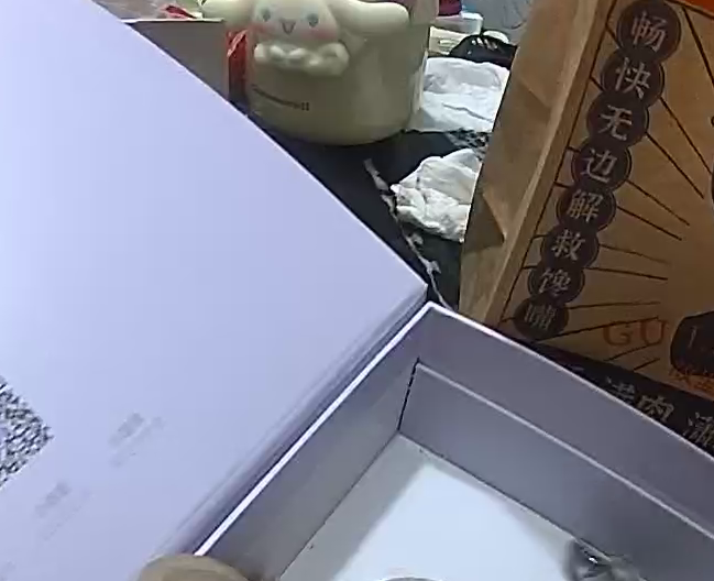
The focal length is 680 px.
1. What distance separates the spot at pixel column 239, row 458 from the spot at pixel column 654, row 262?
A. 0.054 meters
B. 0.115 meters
B.
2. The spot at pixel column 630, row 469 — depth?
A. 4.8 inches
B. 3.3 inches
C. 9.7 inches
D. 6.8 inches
D.
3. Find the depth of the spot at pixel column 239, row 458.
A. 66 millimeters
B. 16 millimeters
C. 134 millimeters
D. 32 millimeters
C.
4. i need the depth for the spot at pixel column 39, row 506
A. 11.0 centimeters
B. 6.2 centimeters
A.
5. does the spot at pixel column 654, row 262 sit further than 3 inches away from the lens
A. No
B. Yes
B.
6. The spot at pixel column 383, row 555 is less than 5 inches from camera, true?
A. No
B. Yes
A.
